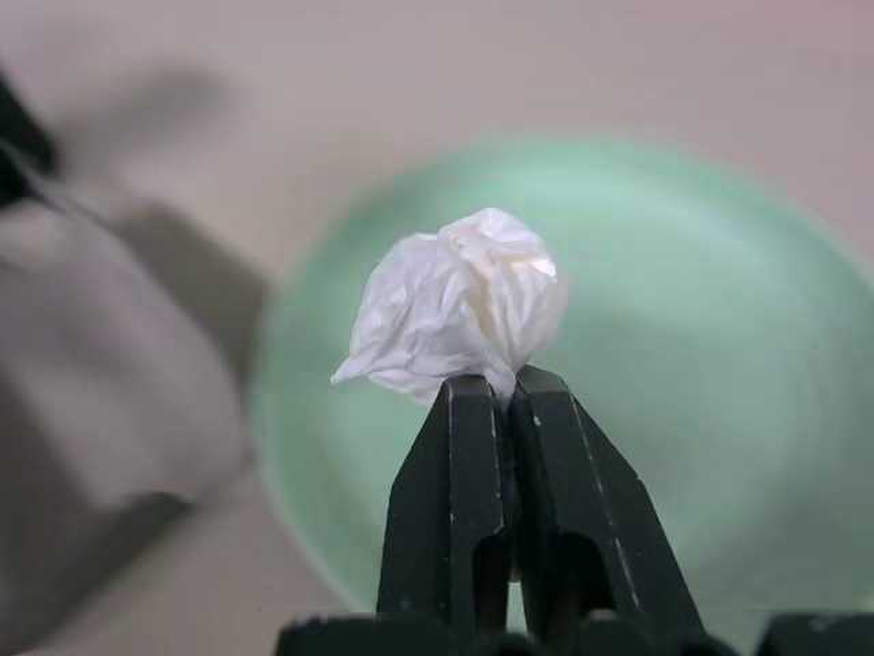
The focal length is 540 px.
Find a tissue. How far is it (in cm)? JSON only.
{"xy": [458, 308], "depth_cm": 9.4}
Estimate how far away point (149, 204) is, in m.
0.24
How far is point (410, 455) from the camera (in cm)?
7.3
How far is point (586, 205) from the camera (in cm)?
21.8
